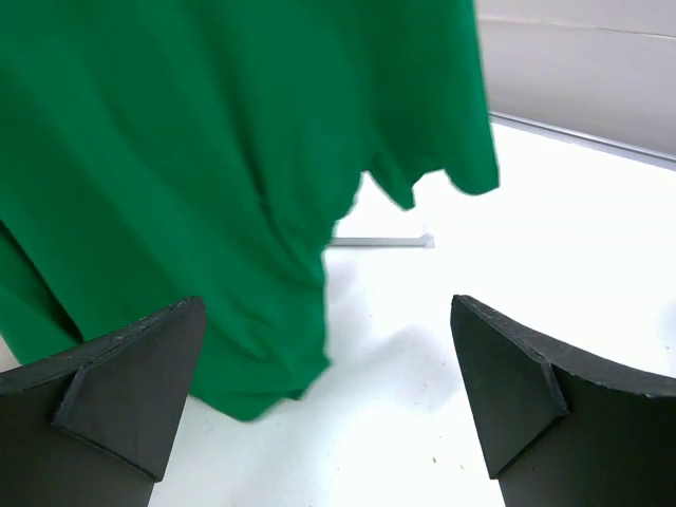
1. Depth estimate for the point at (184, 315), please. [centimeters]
Approx. 13.4 cm
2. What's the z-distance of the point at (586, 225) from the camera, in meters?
Approx. 0.581 m
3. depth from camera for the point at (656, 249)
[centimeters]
Approx. 53.6 cm
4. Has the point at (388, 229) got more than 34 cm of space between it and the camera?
Yes
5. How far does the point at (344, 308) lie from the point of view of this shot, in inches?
Approx. 21.8 in
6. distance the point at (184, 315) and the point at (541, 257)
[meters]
Approx. 0.533 m
